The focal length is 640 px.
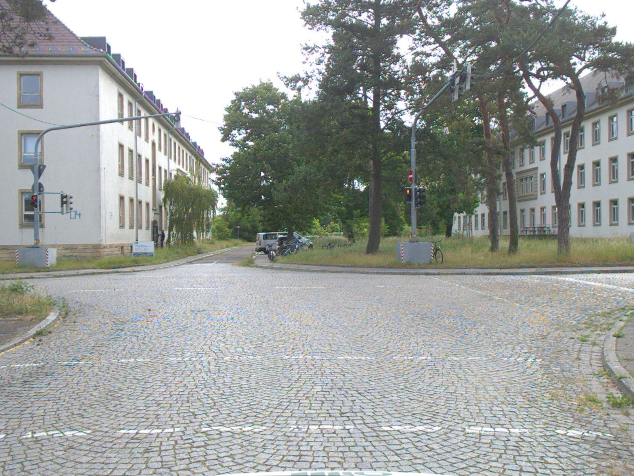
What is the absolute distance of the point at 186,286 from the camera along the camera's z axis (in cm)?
2012

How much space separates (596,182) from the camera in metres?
59.2

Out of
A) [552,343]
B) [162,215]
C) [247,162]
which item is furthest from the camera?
[162,215]

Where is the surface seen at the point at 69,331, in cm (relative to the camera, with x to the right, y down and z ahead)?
(-430, 154, 1109)

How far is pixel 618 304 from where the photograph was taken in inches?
583

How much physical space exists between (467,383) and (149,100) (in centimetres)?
4809

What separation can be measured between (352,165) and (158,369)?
83.5ft

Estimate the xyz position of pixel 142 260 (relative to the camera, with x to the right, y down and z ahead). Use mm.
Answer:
(-10165, 1211, 37001)

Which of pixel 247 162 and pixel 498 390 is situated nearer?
pixel 498 390

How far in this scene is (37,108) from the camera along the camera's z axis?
1535 inches

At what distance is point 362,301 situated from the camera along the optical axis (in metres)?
15.1

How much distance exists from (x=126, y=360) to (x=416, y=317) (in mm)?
5894

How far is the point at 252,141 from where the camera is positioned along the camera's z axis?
52.3 metres

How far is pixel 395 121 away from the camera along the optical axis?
112 feet

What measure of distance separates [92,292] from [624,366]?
15.0 metres

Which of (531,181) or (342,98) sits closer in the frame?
(342,98)

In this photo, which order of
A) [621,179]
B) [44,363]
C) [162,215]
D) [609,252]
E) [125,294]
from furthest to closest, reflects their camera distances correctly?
[162,215] → [621,179] → [609,252] → [125,294] → [44,363]

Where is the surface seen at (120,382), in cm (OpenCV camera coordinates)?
(-213, 149, 692)

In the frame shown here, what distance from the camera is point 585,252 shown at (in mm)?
28726

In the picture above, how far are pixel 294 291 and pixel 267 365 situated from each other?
10407 mm

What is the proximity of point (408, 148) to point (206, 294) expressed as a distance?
55.4ft

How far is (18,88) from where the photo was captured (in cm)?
3894

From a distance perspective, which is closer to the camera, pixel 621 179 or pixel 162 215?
pixel 621 179
